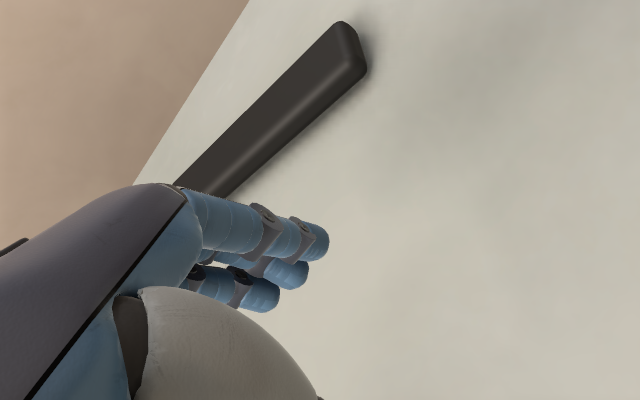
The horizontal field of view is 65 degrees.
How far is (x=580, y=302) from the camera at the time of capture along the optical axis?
0.185 m

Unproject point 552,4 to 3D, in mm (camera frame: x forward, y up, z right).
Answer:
(242, 95, 113)

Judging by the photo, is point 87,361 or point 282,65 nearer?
point 87,361

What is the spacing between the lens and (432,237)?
0.803 ft

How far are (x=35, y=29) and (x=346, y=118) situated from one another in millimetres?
1369

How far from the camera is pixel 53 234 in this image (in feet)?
0.284

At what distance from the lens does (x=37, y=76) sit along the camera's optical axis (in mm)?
1430

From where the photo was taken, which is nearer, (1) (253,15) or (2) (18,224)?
(1) (253,15)

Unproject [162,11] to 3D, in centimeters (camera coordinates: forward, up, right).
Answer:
(146.7, 55.3, -46.2)

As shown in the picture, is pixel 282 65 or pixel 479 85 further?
pixel 282 65

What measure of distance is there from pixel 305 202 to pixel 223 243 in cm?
19.4

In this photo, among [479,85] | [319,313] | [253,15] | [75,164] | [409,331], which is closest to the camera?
[409,331]

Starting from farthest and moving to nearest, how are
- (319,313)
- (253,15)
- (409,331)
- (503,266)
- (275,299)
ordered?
(253,15) > (319,313) > (409,331) > (503,266) > (275,299)

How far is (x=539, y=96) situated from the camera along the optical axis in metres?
0.229

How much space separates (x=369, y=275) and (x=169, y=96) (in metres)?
1.485

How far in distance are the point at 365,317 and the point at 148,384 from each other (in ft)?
0.637

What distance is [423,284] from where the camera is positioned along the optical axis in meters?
0.239

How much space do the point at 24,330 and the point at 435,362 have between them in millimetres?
188

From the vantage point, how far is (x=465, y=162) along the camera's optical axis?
0.809 feet

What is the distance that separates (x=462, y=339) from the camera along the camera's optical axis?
214mm

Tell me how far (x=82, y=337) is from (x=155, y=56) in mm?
1601

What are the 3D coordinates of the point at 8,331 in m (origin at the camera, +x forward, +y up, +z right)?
(0.061, -0.016, -0.038)

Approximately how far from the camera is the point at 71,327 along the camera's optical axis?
0.066 meters
